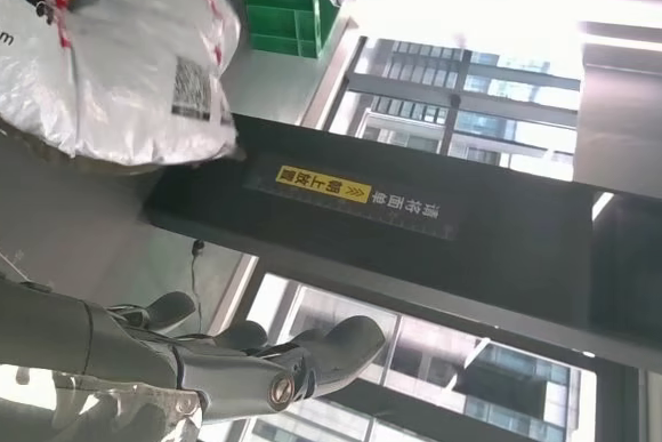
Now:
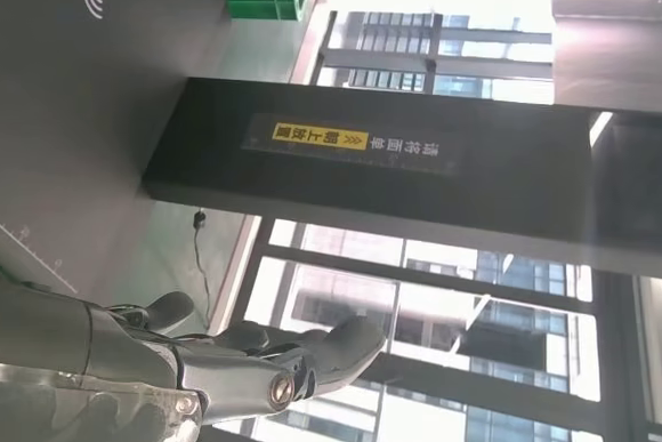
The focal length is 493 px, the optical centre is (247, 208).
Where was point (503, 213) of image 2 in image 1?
[497, 285]
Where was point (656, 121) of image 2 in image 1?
out of view
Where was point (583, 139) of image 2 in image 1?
[586, 217]
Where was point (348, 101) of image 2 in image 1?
[356, 151]
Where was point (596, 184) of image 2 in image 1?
[594, 267]
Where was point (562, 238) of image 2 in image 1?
[556, 320]
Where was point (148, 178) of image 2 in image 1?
[150, 206]
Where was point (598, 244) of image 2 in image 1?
[589, 330]
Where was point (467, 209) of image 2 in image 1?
[461, 277]
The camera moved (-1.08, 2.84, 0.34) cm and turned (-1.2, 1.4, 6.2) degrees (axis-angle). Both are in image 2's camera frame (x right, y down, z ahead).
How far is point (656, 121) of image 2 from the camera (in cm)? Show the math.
Same point in image 1: out of view, so can't triangulate
Depth ≈ 41.0 cm
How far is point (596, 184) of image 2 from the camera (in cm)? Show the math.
Same point in image 1: (594, 267)
Lens distortion: small
Without the rotation = (594, 267) rotated by (1.2, -1.4, -6.2) degrees = (579, 219)
Parallax in y = 219 − 184 = 35 px
Pixels from centre = 219 − 208 = 11 px
Depth = (focal length × move down − pixels from centre × move ahead) ÷ parallax = (493 × 2.84 − 11 × 0.34) ÷ 35 = (1400.12 − 3.74) ÷ 35 = 1396.38 ÷ 35 = 39.9 cm
